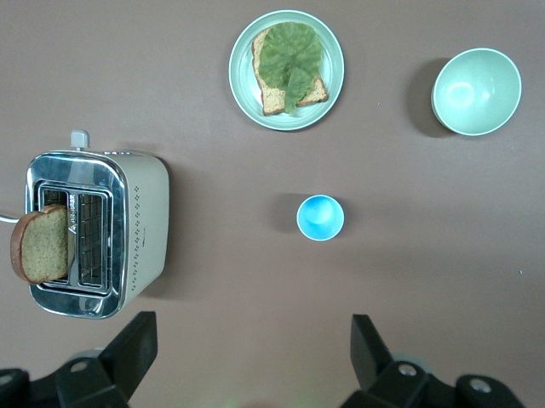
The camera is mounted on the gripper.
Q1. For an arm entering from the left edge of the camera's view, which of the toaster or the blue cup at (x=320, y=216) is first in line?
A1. The toaster

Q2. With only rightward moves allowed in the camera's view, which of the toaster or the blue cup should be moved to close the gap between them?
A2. The toaster

